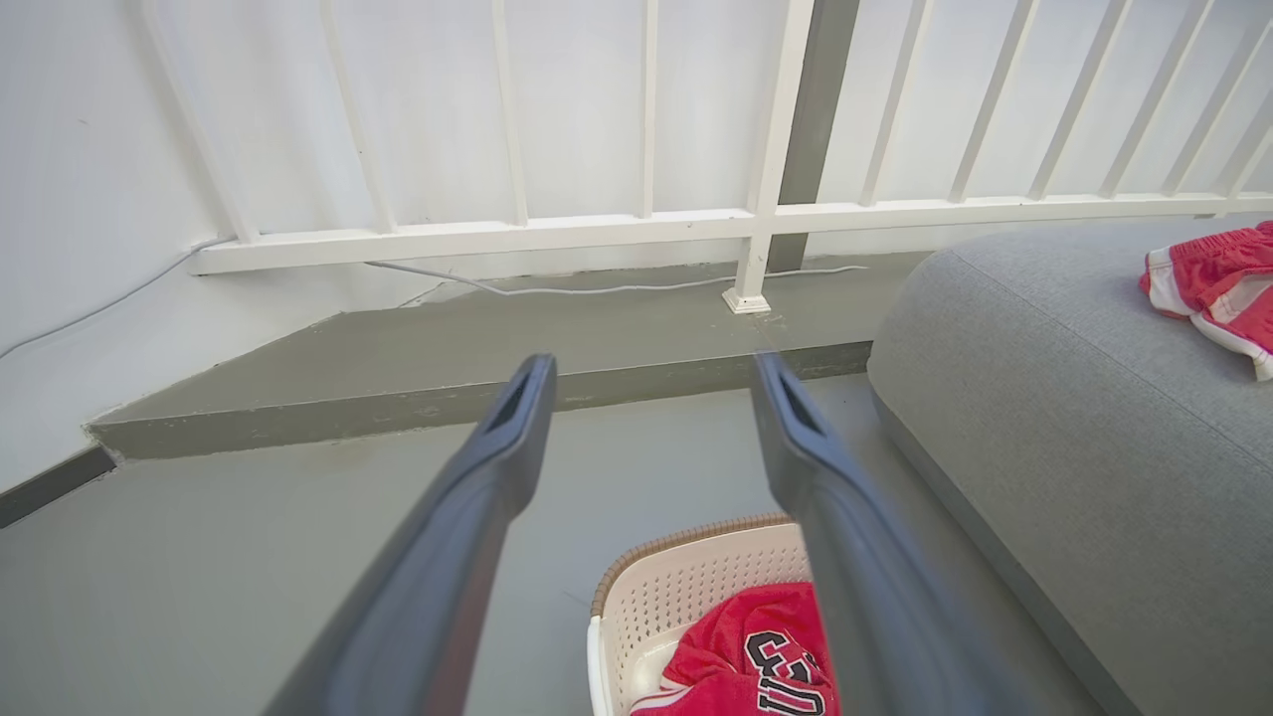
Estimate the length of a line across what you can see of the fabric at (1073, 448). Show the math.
Physical size ≈ 47.2 cm
Edge pixels: (1064, 228), (1083, 678)
Size in the image = √((1083 - 1064)² + (678 - 228)²) = 450 px
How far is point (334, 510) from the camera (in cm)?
62.5
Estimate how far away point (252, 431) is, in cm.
67.9
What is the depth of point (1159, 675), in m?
0.347
